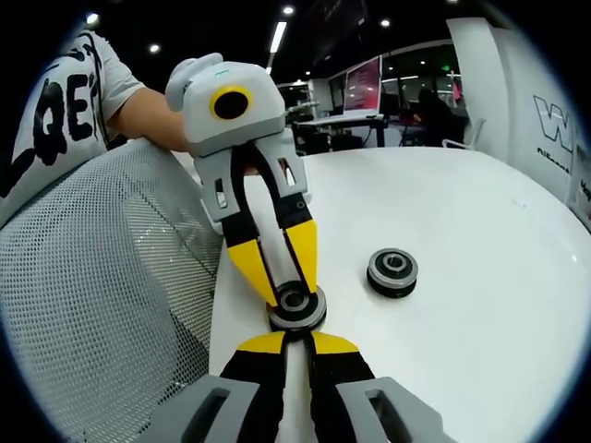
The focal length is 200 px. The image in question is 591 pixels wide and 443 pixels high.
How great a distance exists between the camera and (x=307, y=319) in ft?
0.383

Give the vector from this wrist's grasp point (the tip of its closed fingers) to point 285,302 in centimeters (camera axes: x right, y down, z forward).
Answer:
(-1.3, -1.5, 0.3)

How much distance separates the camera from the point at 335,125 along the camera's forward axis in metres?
0.571

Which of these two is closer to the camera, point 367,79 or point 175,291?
point 175,291

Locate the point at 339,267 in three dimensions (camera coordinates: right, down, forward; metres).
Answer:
(0.037, 0.030, 0.175)

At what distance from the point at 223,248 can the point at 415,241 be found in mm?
221

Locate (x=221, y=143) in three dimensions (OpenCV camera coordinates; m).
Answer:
(-0.052, -0.061, 0.114)

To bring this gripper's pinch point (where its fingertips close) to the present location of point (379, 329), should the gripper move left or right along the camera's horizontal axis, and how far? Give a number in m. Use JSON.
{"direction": "right", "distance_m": 0.053}

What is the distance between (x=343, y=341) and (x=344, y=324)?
42mm

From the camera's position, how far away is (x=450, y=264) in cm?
14.7

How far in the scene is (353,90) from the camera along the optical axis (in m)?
0.633

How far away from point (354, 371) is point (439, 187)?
0.354m

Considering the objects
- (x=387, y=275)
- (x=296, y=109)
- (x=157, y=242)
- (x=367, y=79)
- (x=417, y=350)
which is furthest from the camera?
(x=296, y=109)

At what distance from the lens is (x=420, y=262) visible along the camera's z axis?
15.9cm

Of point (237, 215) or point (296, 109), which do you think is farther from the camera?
point (296, 109)

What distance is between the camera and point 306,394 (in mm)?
89

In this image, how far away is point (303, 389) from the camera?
3.61 inches

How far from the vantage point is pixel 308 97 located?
131.42 inches

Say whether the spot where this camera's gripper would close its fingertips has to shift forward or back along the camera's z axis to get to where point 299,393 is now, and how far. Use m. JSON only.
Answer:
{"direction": "back", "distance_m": 0.036}

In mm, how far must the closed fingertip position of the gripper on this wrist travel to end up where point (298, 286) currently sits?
27

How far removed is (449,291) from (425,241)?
0.228ft

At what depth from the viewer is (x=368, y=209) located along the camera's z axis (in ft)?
0.818

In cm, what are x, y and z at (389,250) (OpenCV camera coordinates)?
(7.7, 1.4, 15.4)

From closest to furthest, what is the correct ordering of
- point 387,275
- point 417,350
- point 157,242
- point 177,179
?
point 417,350 < point 387,275 < point 157,242 < point 177,179

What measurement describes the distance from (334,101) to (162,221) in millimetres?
4711

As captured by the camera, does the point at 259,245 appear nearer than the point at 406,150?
Yes

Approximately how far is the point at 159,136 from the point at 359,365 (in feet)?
1.043
